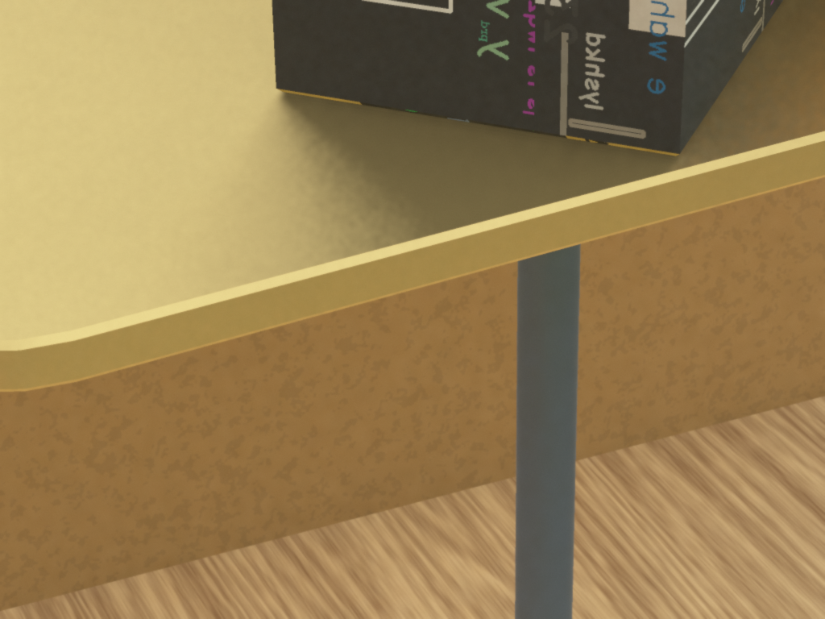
From the lens, the spot at (311,188) is about 356 millimetres away.
Seen from the camera, the spot at (166,103) lies at a depth of 381 millimetres.
Comparing how far the spot at (68,153) and the spot at (674,273) are from the camera, the nearer is the spot at (68,153).
A string stretched from the spot at (742,463) to the spot at (166,103) would measure 343 millimetres.
Measured in 3D, the distance from the spot at (136,220) to the spot at (428,65) is 53 millimetres.
